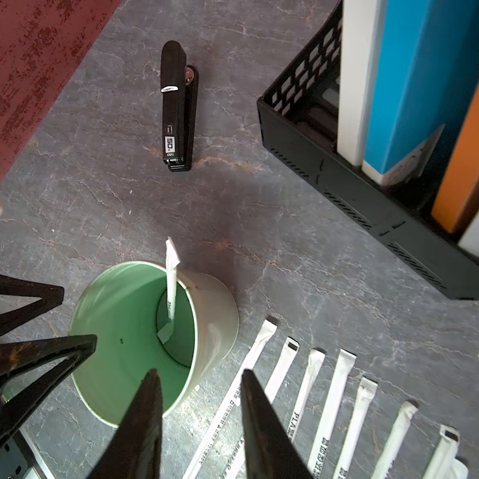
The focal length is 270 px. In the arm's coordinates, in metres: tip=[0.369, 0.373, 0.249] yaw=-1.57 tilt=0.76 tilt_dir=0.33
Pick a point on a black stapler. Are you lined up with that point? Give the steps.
Black stapler: pixel (177, 111)
Where the gripper would land if lowered vertically: (262, 333)
Error right in the picture ≈ -0.091 m
Error up in the picture ≈ 0.252 m
Picture right, in the arm's axes = (cos(yaw), sin(yaw)) = (cos(-1.57), sin(-1.57)) = (0.001, -1.000)
Picture up, in the arm's axes = (-sin(yaw), cos(yaw)) = (1.000, 0.001)
Move = error right × picture right + error up × picture up = -0.091 × (0.001, -1.000) + 0.252 × (1.000, 0.001) = (0.252, 0.091) m
Target = tip + move = (0.369, 0.373) + (0.252, 0.091) = (0.621, 0.464) m
Distance to move = √(0.252² + 0.091²) = 0.268 m
Lined up (within 0.02 m)? 0.268 ≥ 0.02, so no
